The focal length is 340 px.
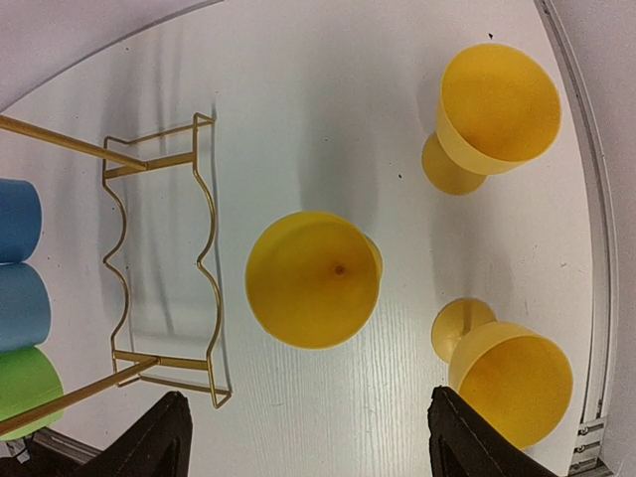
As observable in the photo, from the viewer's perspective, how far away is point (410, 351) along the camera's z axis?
34.5 cm

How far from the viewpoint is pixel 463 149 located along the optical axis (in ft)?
0.635

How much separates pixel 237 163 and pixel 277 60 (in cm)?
14.2

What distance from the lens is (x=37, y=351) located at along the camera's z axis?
0.779 feet

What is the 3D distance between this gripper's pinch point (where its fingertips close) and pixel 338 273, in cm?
21.3

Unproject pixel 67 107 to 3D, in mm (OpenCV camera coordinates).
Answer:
(-439, -236, 474)

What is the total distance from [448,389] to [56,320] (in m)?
0.619

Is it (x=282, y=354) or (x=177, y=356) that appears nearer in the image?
(x=282, y=354)

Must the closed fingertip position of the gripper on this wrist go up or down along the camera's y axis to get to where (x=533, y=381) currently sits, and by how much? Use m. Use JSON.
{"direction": "down", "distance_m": 0.042}

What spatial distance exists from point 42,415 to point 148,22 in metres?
0.568

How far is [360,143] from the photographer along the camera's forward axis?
0.362m

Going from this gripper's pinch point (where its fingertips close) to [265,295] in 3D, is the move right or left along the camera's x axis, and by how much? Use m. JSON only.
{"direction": "left", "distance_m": 0.029}

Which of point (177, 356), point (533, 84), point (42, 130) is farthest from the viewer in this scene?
point (177, 356)

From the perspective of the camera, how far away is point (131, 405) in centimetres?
42.5

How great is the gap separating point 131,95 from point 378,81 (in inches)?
14.09

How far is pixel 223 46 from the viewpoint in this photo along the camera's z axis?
1.326 ft

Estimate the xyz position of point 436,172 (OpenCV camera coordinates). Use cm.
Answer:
(13.3, -7.1, 34.2)

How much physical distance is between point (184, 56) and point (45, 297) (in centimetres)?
36.5

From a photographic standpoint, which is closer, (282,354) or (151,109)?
(282,354)

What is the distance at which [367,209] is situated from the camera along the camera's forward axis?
36.0 centimetres

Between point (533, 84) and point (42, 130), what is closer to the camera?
point (533, 84)

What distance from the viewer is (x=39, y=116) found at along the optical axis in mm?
496

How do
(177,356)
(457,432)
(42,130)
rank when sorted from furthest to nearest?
(177,356)
(42,130)
(457,432)

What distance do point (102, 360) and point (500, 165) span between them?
21.92 inches

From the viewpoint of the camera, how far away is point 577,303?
0.303 meters

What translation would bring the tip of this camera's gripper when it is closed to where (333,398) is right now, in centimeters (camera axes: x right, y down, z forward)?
(2.6, 13.1, 26.9)

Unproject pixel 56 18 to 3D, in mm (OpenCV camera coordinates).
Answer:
(-412, -357, 363)
